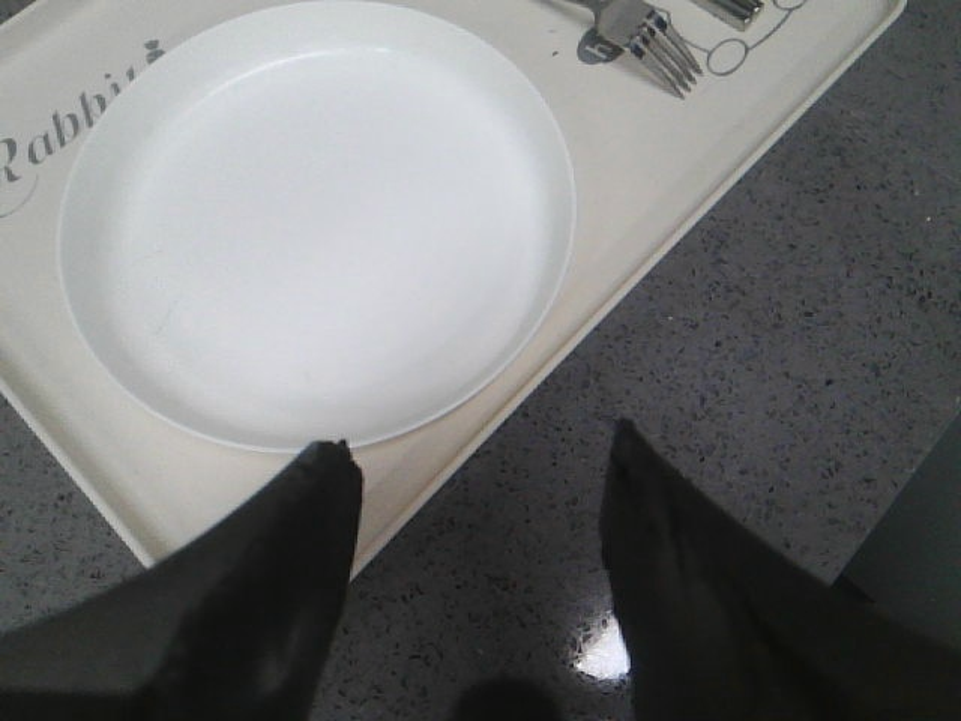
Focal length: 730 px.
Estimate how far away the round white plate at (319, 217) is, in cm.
25.8
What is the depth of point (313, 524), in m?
0.099
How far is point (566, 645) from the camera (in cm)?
22.8
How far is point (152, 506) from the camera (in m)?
0.242
